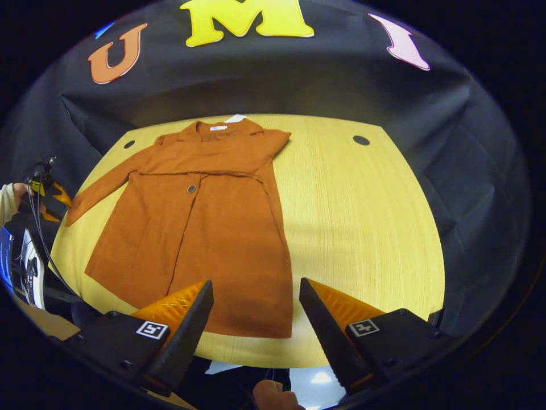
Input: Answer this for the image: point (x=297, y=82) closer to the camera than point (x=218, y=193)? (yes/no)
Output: No
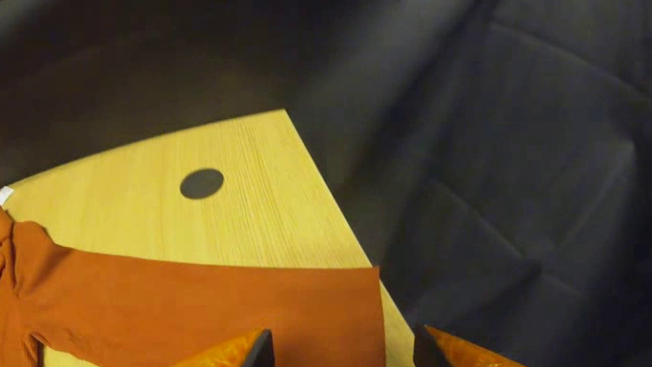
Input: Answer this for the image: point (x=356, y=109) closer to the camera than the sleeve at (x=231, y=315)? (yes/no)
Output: No
